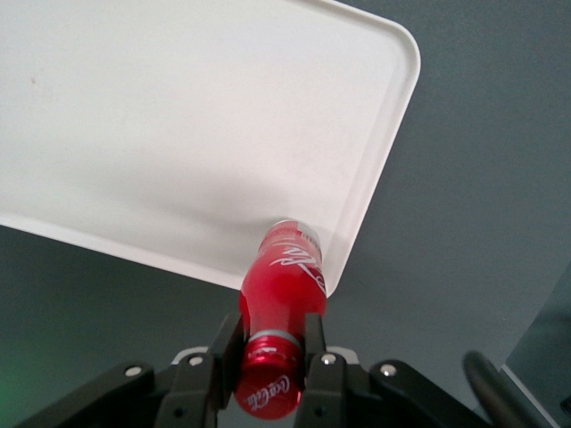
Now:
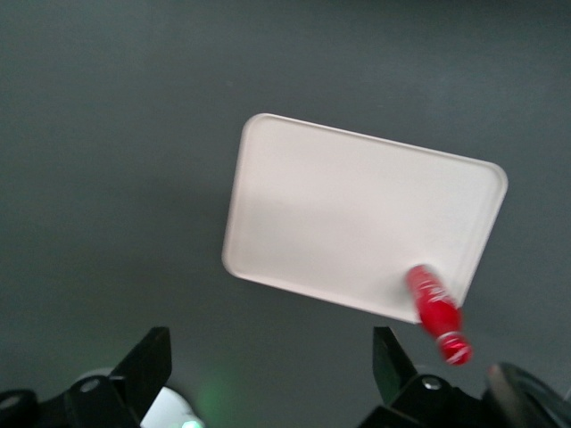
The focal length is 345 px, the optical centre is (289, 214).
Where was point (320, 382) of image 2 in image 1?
hidden
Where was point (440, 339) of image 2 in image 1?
[251, 333]
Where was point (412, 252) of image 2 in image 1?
[269, 181]
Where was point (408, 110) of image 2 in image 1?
out of view
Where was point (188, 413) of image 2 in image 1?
out of view
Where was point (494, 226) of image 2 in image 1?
[400, 141]
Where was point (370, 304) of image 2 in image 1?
[204, 267]
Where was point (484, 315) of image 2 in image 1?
[379, 286]
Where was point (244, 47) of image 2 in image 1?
out of view
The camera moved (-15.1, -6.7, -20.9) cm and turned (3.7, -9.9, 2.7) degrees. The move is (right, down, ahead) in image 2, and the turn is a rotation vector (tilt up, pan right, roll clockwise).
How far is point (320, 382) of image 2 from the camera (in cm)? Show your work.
In image 1: hidden, so can't triangulate
Depth by eye ≈ 59.9 cm
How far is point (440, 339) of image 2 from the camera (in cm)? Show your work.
In image 1: (251, 333)
Lens distortion: small
Corrected for the turn = (251, 333) rotated by (-3.7, 9.9, -2.7) degrees = (317, 358)
Shift in x = 317 - 440 = -123 px
Pixels from centre = 317 - 289 = 28 px
Depth = (focal length * move right - pixels from centre * move ahead) / shift = (345 * (-15.1) - 28 * (-20.9)) / (-123) = (-5209.5 - (-585.2)) / (-123) = -4624.3 / (-123) = 37.6 cm
